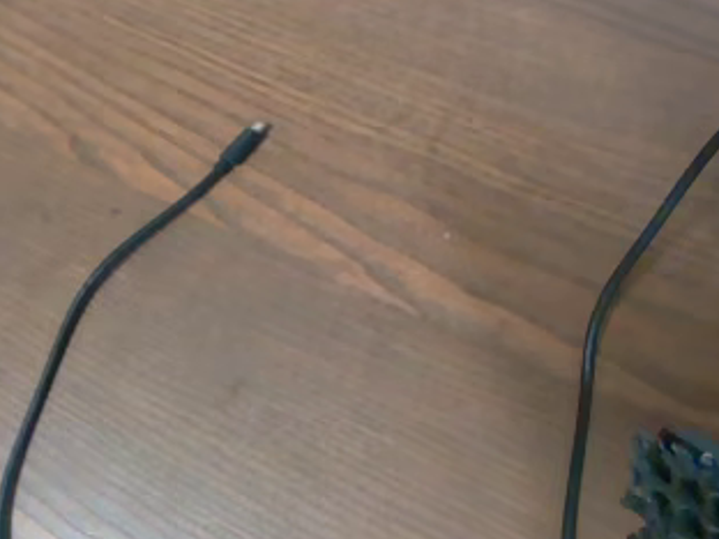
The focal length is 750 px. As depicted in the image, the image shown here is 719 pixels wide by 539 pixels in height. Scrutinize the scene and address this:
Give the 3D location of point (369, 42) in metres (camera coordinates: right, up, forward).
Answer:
(0.005, 0.126, 0.415)

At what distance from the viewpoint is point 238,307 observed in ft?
1.176

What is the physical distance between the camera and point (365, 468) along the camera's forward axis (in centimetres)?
33.3

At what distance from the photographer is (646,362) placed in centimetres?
35.2

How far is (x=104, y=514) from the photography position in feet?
1.059

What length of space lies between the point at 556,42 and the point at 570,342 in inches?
6.49

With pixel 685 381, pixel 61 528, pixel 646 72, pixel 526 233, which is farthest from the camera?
pixel 646 72

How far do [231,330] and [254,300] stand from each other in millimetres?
18

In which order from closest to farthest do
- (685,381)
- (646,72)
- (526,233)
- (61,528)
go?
1. (61,528)
2. (685,381)
3. (526,233)
4. (646,72)

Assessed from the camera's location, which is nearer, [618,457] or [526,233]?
[618,457]

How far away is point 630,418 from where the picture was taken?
343 mm

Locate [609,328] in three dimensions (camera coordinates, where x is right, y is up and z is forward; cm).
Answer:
(11.0, -2.6, 35.7)

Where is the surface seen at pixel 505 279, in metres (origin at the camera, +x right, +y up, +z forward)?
(0.067, -0.004, 0.365)

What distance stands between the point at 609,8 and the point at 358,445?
0.272 m

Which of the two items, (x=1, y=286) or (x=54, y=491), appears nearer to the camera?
(x=54, y=491)

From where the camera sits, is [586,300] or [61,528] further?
[586,300]

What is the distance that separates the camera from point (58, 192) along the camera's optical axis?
38.0cm

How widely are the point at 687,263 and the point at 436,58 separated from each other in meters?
0.160

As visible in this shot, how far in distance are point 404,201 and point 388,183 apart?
0.013m

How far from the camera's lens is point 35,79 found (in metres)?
0.406

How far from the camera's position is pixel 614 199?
381mm

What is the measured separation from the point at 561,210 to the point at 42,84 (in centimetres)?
28.9

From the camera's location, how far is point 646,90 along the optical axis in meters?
0.403
